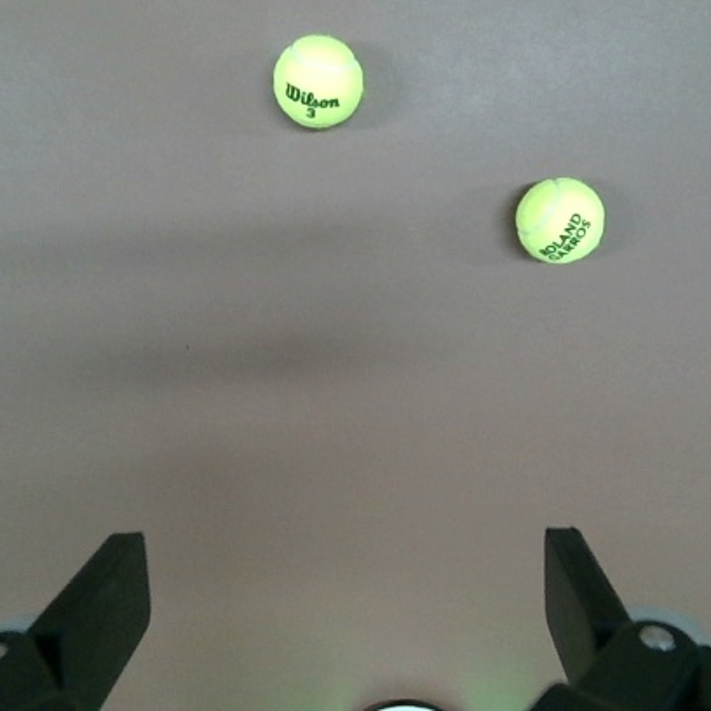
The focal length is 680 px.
Relative to where the gripper currently aims, the tennis ball @ x=319, y=75 lies 4 cm left and 18 cm up.
The forward offset of the tennis ball @ x=319, y=75 from the gripper's fingertips along the tool axis is 35 cm.
